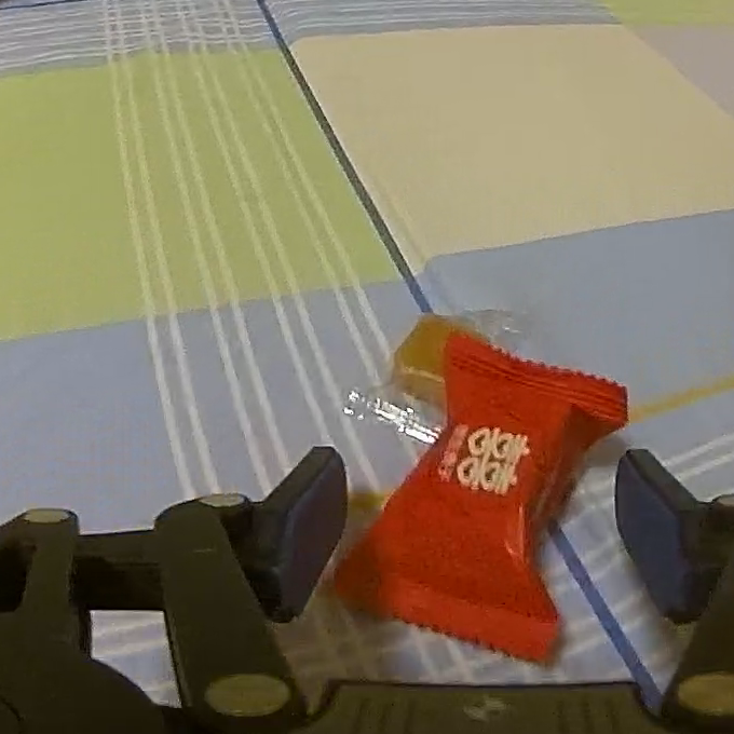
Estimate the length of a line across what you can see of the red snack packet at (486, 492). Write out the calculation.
Physical span ~ 6.0 cm
Endpoints: (439, 633), (530, 361)
Span in pixels = sqrt((530 - 439)**2 + (633 - 361)**2) = 287 px
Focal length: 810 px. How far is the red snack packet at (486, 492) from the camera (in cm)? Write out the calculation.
Depth = focal length * physical span / span in pixels = 810 * 6.0 / 287 = 16.9 cm
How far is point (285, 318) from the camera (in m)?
0.215
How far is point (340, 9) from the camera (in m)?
0.364
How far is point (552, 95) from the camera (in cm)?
33.0
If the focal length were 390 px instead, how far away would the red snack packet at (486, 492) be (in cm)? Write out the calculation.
Depth = focal length * physical span / span in pixels = 390 * 6.0 / 287 = 8.2 cm
